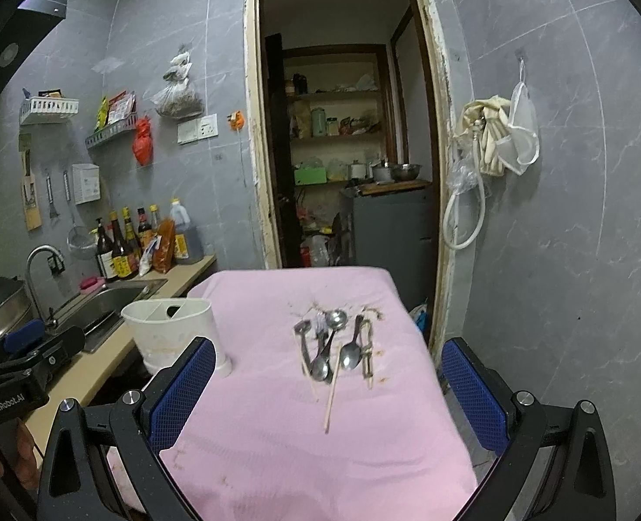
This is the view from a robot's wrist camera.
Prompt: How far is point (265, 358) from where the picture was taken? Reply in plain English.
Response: Looks like 0.450 m.

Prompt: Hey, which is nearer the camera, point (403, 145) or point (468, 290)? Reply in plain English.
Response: point (468, 290)

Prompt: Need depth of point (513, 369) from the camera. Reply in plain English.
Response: 0.691 m, roughly.

